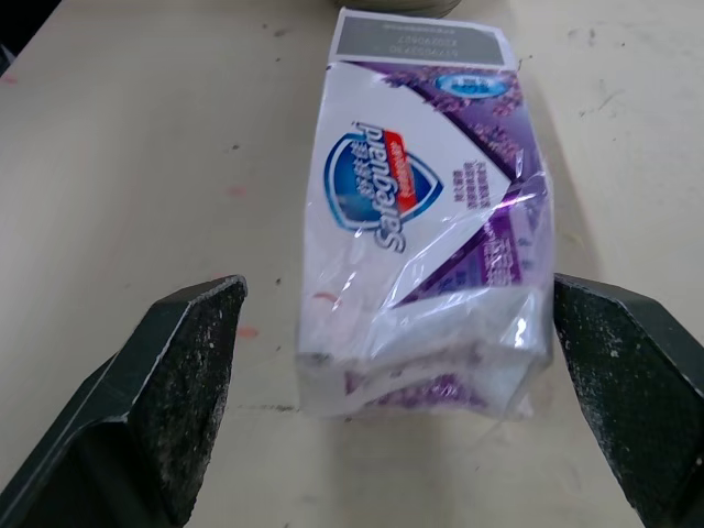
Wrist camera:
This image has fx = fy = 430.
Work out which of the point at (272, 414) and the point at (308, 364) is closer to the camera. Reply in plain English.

Comparing the point at (272, 414) with the point at (308, 364), the nearer to the camera is the point at (308, 364).

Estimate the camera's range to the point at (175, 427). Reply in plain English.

The depth of the point at (175, 427) is 6.6cm.

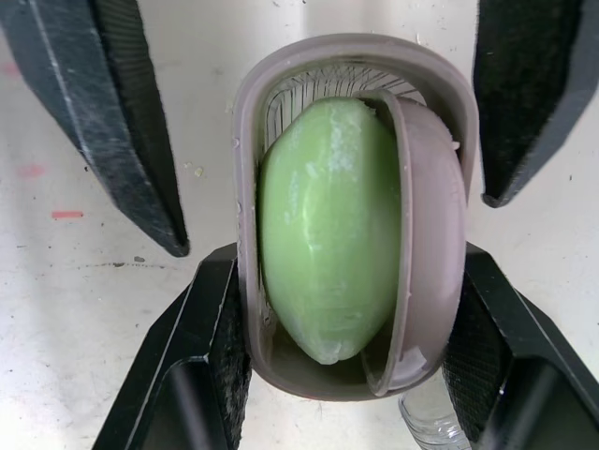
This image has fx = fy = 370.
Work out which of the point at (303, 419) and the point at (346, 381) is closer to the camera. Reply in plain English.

Comparing the point at (303, 419) with the point at (346, 381), the nearer to the camera is the point at (346, 381).

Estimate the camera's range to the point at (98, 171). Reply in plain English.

The depth of the point at (98, 171) is 6.3cm.

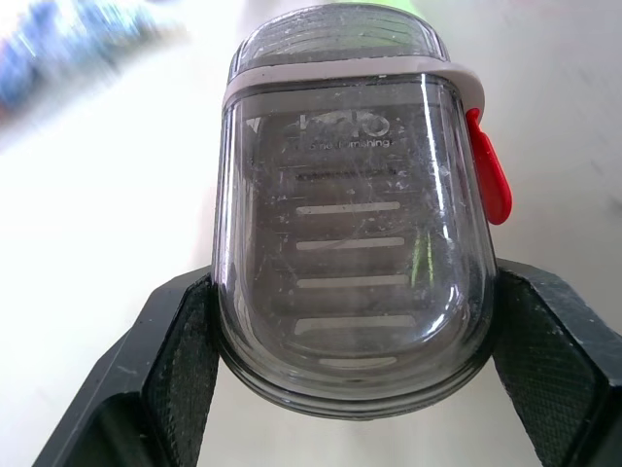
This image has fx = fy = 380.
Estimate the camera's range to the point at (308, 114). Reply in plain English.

The depth of the point at (308, 114) is 9.4cm.

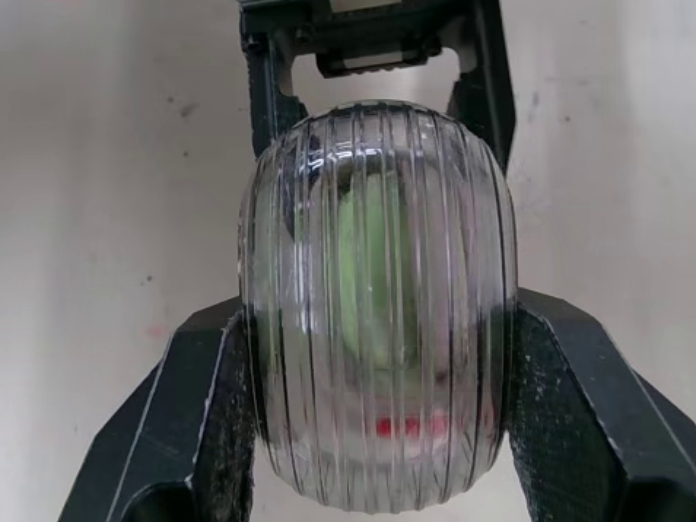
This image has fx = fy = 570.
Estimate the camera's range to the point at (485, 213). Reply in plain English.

The depth of the point at (485, 213) is 8.7cm.

